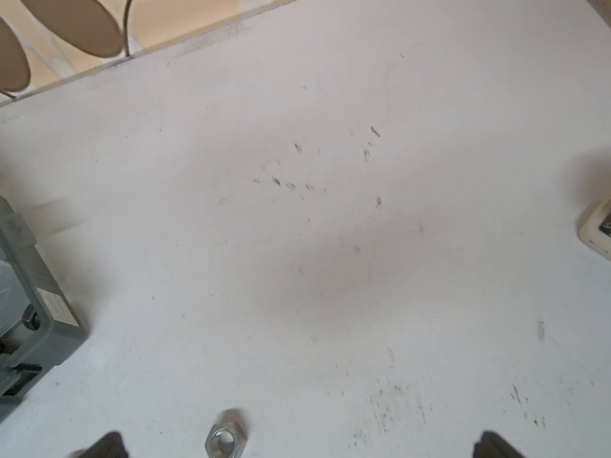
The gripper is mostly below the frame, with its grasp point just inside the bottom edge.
Along the tool axis, the translucent grey-green organizer case located at 63,335 sits beyond the tool tip by 5.9 inches.
From the hand's current position, the translucent grey-green organizer case located at 63,335 is to the left.
